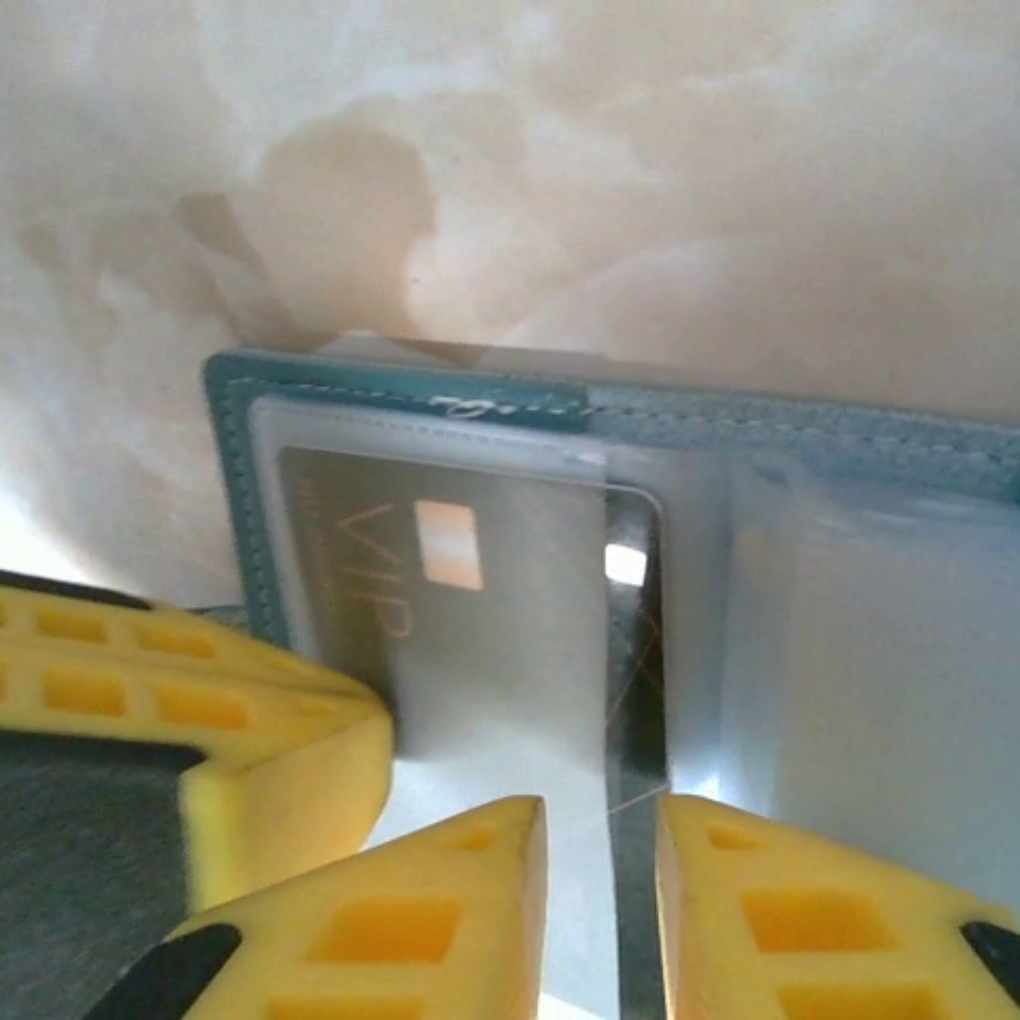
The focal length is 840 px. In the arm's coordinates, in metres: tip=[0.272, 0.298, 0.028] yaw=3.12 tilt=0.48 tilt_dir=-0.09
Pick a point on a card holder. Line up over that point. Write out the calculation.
Card holder: at (967, 649)
Going straight down, the gripper lands at: (640, 780)
Gap right in the image ≈ 0.032 m
Gap up in the image ≈ 0.026 m
Image right, in the arm's axes = (cos(yaw), sin(yaw)) = (cos(3.12), sin(3.12)) = (-1.000, 0.022)
Image up, in the arm's axes = (-sin(yaw), cos(yaw)) = (-0.022, -1.000)
Move = gap right × image right + gap up × image up = 0.032 × (-1.000, 0.022) + 0.026 × (-0.022, -1.000) = (-0.033, -0.025) m
New position = tip + move = (0.272, 0.298) + (-0.033, -0.025) = (0.239, 0.273) m
Distance to move = √((-0.033)² + (-0.025)²) = 0.041 m
Lined up to begin with (within 0.02 m)? 0.041 ≥ 0.02, so no
